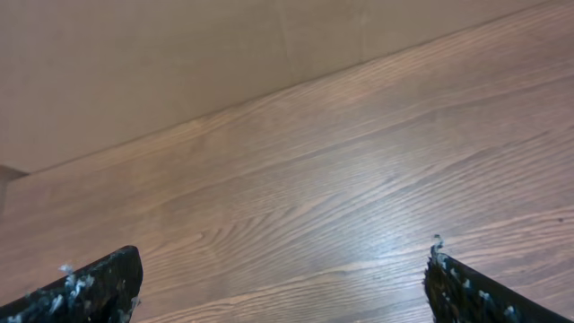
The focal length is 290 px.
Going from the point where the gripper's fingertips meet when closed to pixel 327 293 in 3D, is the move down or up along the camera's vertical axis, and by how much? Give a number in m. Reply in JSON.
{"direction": "down", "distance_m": 0.179}

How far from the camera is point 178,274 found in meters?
0.53

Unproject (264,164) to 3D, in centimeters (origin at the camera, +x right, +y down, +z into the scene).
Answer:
(-4.7, 0.5, 57.8)

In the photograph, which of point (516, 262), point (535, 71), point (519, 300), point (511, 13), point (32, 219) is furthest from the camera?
point (32, 219)

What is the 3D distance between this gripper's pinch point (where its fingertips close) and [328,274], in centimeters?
41.8

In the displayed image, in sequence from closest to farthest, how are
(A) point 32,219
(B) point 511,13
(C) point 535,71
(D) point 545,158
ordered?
1. (D) point 545,158
2. (C) point 535,71
3. (B) point 511,13
4. (A) point 32,219

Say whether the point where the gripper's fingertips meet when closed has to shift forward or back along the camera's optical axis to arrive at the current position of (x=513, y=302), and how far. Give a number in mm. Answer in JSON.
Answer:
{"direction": "back", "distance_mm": 32}

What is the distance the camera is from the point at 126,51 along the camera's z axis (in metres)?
0.47

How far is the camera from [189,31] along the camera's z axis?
0.46 metres

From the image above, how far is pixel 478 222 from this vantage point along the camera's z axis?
0.46 m

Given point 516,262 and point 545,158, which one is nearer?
point 516,262

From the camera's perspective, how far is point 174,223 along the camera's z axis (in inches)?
22.43

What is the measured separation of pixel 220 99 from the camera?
619 mm

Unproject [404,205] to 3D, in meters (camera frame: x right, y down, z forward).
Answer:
(0.199, 0.075, 0.495)

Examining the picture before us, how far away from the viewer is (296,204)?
0.54 metres

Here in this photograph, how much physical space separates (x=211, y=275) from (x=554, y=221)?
0.56 meters

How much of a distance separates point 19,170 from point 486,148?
3.267 feet

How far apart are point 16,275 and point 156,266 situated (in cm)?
32.2

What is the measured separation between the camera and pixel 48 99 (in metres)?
0.51

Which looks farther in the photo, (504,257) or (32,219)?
(32,219)

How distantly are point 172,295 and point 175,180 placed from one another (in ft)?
0.72

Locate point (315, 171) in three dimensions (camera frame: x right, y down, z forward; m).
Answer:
(0.051, 0.018, 0.551)

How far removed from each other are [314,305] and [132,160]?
19.30 inches

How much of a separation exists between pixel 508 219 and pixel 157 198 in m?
0.63

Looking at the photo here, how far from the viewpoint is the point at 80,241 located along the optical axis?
1.961 ft

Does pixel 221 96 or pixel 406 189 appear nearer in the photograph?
pixel 406 189

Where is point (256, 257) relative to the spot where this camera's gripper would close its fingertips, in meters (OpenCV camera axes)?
(-0.054, 0.135, 0.417)
